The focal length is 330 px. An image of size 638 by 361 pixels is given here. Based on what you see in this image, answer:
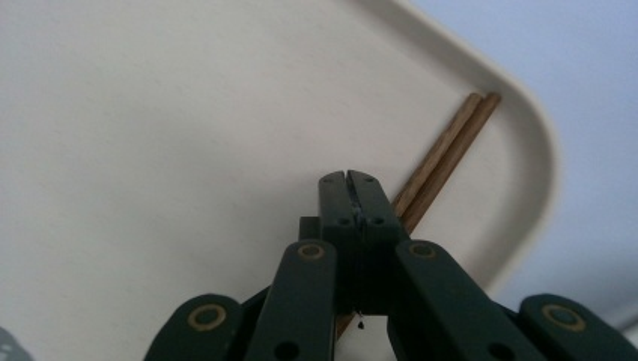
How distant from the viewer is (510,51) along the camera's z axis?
11.4 cm

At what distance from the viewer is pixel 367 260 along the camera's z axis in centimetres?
7.7

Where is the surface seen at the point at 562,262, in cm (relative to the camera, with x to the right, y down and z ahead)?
(8.2, 2.8, 11.0)

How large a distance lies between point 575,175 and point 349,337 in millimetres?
95

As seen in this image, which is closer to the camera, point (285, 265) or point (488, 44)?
point (285, 265)

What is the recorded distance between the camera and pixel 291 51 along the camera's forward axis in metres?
0.116

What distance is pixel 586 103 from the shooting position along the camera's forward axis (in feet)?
0.368

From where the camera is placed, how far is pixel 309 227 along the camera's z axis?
0.281 ft

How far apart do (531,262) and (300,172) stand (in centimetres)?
8.5

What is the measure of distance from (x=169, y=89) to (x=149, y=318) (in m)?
0.083

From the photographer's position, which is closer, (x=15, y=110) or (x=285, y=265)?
(x=285, y=265)

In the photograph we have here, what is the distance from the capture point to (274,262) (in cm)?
11.4

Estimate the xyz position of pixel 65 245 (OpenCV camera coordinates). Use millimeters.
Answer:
(-93, 24, 119)

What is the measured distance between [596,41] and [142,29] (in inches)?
6.40

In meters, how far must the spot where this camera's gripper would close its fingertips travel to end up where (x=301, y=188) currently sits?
0.015

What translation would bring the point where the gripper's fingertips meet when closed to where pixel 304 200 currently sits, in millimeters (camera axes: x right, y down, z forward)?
(-14, 1, 2)

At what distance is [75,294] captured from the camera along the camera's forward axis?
0.386 ft

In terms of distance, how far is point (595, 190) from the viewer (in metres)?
0.111

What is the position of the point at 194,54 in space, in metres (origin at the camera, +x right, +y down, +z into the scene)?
(-0.045, -0.046, 0.119)

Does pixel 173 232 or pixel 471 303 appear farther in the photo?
pixel 173 232

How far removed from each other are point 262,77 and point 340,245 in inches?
2.78

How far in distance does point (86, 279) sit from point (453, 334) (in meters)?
0.126

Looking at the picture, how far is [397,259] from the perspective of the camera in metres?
0.070

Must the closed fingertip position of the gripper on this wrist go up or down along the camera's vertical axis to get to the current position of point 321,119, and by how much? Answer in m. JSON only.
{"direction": "up", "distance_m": 0.028}

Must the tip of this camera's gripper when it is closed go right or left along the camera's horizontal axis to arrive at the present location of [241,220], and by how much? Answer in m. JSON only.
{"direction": "left", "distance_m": 0.036}
